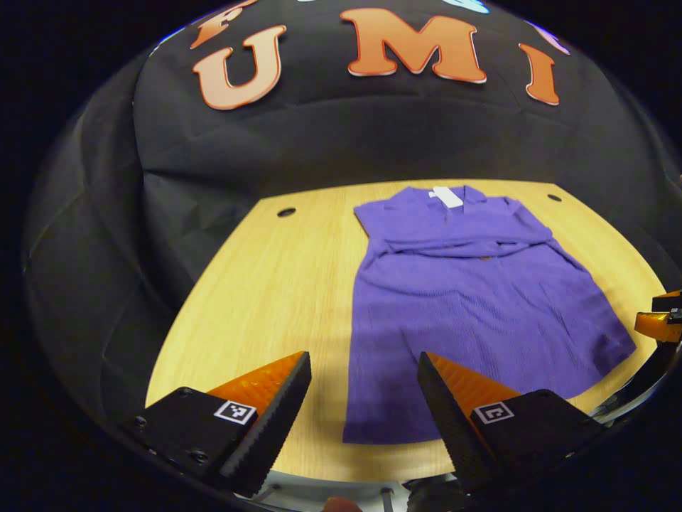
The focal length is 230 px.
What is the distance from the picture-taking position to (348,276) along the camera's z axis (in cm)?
35.7

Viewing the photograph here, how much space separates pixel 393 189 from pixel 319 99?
0.376m

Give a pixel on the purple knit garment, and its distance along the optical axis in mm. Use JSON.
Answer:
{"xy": [475, 306], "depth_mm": 243}

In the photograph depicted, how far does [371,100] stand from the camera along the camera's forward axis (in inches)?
18.69

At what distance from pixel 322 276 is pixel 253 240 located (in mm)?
254

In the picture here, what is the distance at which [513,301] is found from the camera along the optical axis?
0.230 meters

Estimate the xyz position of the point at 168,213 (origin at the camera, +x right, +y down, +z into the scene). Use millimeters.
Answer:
(-702, -198, 709)

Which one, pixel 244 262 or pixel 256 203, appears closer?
pixel 244 262

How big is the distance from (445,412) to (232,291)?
38.8 cm

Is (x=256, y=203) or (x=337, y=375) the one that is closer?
(x=337, y=375)

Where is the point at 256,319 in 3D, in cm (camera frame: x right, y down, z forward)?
(-12.7, 10.6, 31.1)

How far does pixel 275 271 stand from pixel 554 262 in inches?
19.61

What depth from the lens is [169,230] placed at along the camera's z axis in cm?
73.6

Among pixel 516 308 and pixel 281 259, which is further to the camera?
pixel 281 259

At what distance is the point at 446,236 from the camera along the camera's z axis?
1.235 ft

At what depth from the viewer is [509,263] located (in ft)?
0.947

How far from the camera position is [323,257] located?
0.412 metres

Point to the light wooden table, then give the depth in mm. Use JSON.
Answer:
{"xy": [276, 284], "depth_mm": 371}

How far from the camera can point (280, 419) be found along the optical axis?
0.074 metres
